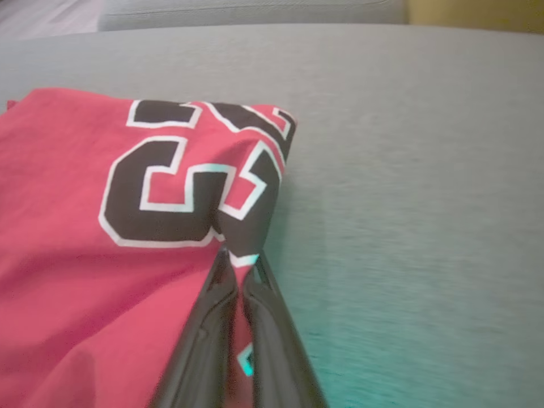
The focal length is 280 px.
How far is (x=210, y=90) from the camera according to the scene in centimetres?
23.0

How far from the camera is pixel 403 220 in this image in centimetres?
15.6

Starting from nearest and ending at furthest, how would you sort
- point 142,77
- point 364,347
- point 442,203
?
point 364,347 < point 442,203 < point 142,77

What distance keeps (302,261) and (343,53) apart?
8.40 inches

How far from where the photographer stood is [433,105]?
0.715ft

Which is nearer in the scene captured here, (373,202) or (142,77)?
(373,202)

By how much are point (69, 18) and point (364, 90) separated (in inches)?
75.98

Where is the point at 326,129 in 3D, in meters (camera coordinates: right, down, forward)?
(0.036, -0.050, 0.198)

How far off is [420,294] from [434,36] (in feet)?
0.90

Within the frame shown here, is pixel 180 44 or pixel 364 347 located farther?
pixel 180 44

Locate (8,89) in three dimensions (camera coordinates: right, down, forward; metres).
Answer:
(-0.268, -0.119, 0.256)

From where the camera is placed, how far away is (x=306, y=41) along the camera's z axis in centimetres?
29.0

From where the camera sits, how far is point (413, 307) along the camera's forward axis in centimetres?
13.1

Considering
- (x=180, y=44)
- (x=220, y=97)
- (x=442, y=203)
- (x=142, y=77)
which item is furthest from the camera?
(x=180, y=44)

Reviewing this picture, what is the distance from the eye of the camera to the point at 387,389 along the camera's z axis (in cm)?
11.3

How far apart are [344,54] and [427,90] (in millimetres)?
81

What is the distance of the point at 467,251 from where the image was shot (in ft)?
0.48

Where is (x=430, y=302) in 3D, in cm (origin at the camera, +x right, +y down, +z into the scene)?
(7.2, 4.5, 13.2)

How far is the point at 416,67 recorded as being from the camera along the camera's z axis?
25.2cm

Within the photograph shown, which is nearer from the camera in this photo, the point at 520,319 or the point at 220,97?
the point at 520,319

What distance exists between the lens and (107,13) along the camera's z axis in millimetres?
501

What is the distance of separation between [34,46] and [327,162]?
1.352ft

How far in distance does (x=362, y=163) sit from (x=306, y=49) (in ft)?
0.51
